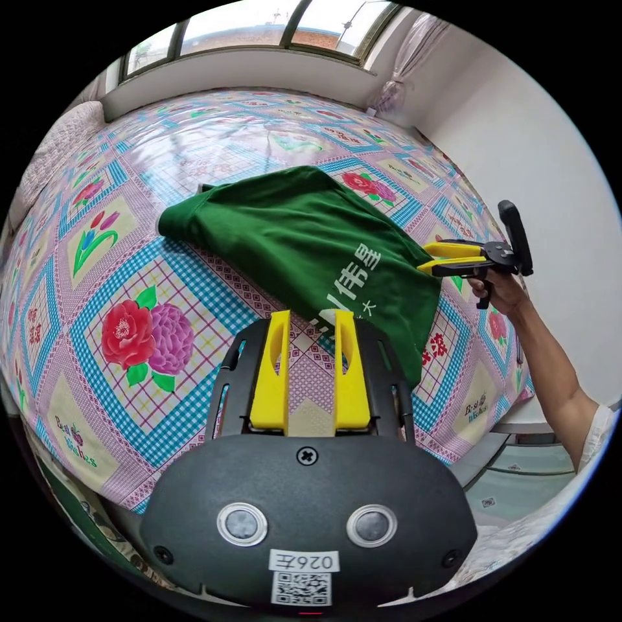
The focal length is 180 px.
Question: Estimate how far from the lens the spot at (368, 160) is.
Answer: 551 millimeters

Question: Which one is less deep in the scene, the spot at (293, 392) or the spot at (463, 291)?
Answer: the spot at (293, 392)

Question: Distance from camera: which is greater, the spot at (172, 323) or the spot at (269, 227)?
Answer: the spot at (269, 227)

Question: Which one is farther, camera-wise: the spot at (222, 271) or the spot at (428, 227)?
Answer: the spot at (428, 227)

